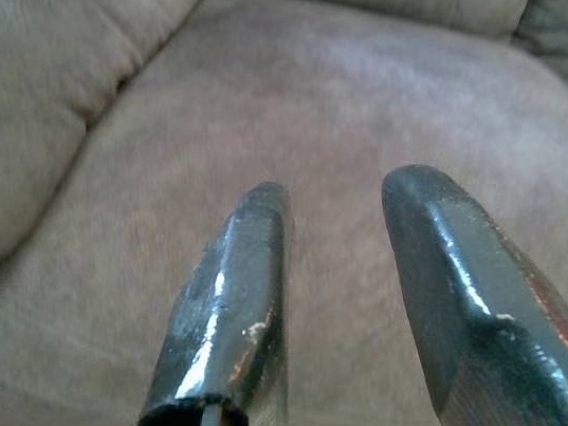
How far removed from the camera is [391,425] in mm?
262

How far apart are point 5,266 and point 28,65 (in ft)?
0.37

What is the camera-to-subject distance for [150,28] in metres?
0.37

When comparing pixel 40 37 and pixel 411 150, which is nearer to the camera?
pixel 40 37

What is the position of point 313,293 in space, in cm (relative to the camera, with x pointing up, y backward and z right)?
(-4.7, -25.3, 1.7)

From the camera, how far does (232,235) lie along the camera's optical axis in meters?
0.07

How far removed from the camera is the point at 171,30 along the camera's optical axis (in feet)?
1.37

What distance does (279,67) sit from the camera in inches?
14.71

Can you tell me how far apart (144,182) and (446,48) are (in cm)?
39.5

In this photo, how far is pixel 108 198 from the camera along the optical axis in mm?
261

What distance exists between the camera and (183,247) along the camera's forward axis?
252 mm

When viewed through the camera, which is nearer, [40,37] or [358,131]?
[40,37]

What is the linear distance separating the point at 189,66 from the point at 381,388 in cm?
29.3

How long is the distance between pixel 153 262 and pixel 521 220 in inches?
9.81

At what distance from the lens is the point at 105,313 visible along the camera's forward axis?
237 millimetres

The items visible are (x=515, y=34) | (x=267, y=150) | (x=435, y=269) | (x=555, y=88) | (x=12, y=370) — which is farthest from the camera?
(x=515, y=34)

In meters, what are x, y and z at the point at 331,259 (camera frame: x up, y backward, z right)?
(-0.028, -0.261, 0.029)

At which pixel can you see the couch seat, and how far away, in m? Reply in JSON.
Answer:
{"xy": [361, 84], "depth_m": 0.370}
